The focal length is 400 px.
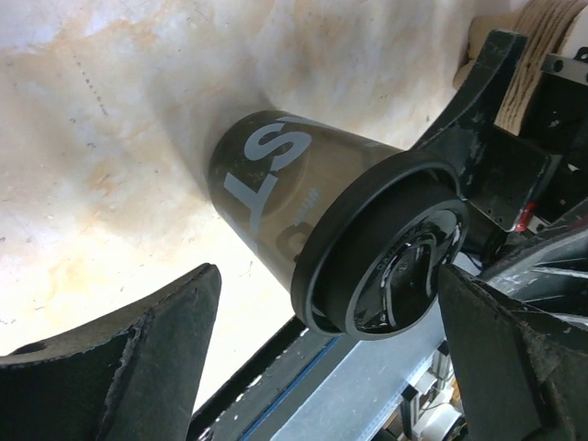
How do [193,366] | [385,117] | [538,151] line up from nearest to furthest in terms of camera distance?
[193,366] < [538,151] < [385,117]

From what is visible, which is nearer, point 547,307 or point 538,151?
point 547,307

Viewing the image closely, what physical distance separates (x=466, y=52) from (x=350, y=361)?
36.2cm

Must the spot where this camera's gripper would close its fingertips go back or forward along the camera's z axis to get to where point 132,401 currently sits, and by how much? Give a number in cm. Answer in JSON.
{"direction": "back", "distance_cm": 6.2}

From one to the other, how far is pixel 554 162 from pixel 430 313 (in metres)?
0.490

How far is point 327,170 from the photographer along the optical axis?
153mm

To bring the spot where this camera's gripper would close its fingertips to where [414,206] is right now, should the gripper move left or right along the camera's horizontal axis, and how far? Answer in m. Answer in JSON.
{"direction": "right", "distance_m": 0.030}

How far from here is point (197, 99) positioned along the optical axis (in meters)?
0.185

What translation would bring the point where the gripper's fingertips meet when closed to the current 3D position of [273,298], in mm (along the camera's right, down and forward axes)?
(-28, 41, 161)

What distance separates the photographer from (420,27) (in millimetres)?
266

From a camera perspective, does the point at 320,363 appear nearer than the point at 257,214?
No

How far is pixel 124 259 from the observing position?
20.1cm

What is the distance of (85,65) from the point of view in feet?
0.487

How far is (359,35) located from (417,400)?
0.800 meters

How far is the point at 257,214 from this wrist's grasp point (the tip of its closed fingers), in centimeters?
4.2

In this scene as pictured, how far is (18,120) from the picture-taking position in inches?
5.66

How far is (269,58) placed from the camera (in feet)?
0.652

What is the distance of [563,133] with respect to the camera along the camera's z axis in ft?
0.659

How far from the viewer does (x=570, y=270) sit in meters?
0.152

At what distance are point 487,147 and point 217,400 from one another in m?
0.279

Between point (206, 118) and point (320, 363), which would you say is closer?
point (206, 118)

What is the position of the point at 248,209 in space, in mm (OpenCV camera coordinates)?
(-20, -5, 177)

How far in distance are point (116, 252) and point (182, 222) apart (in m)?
0.034

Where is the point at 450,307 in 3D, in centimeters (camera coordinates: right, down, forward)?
(5.2, 2.9, 12.8)

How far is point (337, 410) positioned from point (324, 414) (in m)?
0.036

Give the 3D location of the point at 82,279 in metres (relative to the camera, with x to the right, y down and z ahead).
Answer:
(-0.097, 0.027, 0.190)

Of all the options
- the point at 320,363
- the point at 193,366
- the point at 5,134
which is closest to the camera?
the point at 193,366
